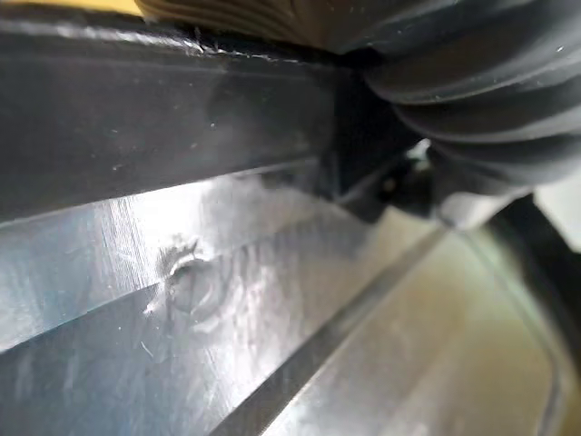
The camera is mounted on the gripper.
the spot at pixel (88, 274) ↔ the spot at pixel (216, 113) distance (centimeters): 5.5
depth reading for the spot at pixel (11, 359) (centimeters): 4.8
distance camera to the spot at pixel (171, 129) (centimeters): 6.3
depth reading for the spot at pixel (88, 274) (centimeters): 7.3
